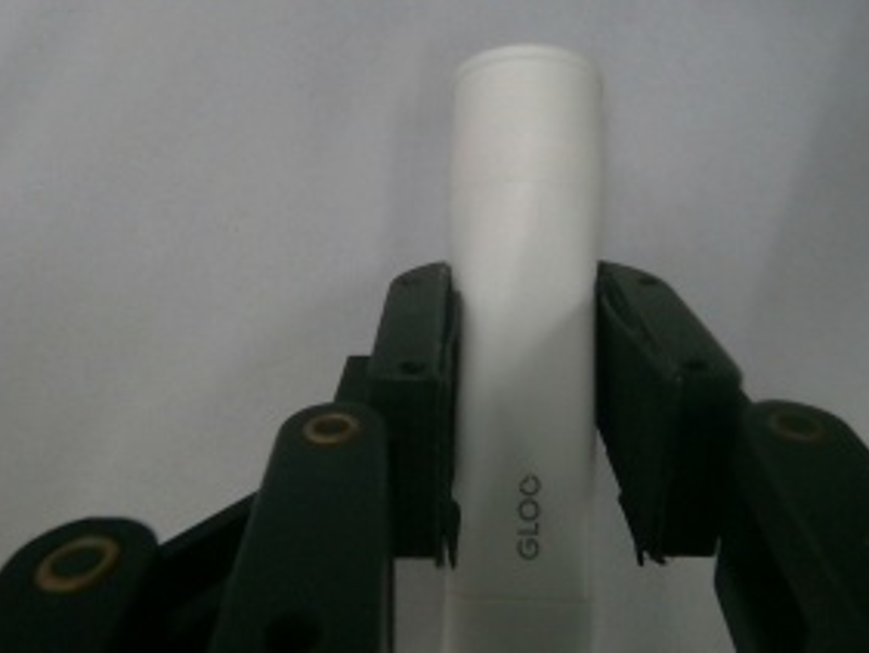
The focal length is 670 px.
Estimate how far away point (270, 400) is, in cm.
10.9
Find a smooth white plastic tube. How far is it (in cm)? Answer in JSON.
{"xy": [527, 162], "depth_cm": 8.3}
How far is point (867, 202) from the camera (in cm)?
11.9
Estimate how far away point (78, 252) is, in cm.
11.5
